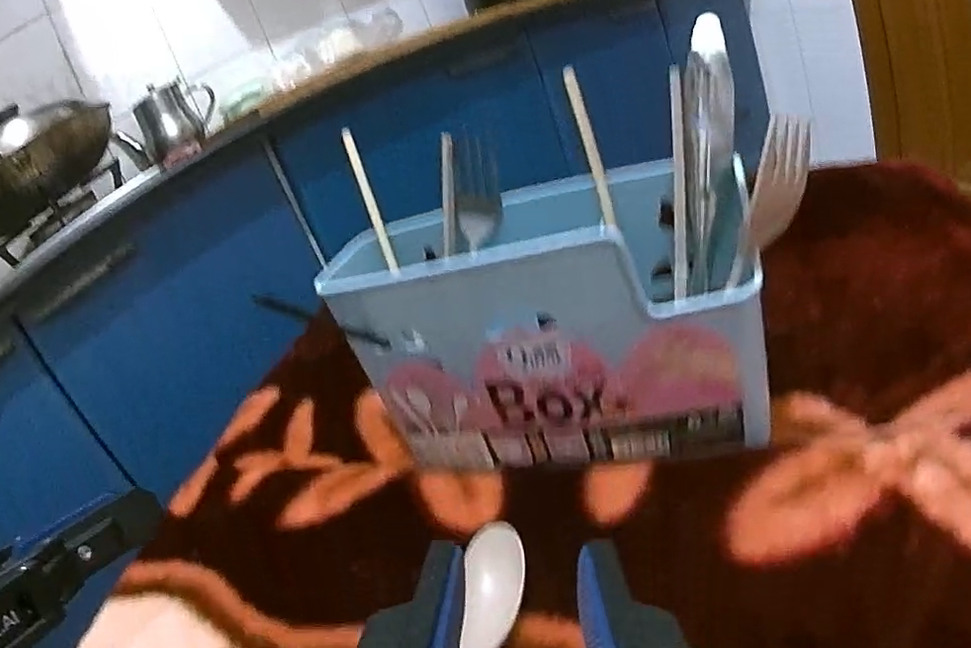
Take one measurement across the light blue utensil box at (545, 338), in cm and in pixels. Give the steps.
Actual size: about 13.1 cm
Edges: (527, 188), (561, 464)
Size in the image = sqrt((561 - 527)^2 + (464 - 188)^2) = 278 px
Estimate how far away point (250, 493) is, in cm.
35.1
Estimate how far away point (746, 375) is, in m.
0.240
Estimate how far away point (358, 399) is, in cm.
40.0
